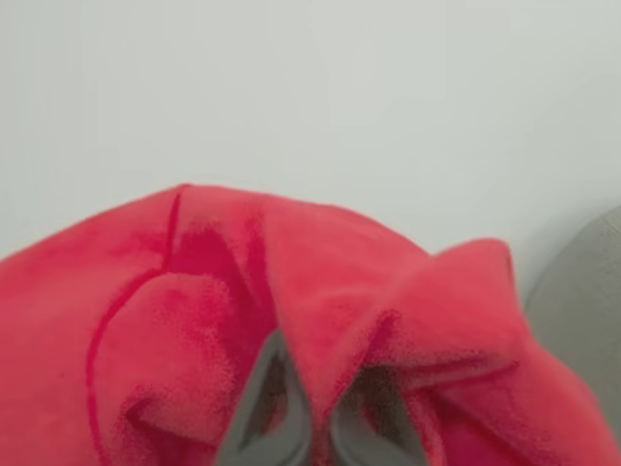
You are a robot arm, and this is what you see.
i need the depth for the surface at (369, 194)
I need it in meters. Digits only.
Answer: 0.63
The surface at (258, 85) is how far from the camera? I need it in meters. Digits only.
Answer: 0.55
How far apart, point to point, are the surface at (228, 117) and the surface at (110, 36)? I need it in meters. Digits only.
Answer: 0.11
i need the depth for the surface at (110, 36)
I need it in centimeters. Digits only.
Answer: 49
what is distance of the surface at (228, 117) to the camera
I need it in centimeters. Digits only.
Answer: 55
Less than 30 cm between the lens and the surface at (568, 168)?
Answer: Nope.
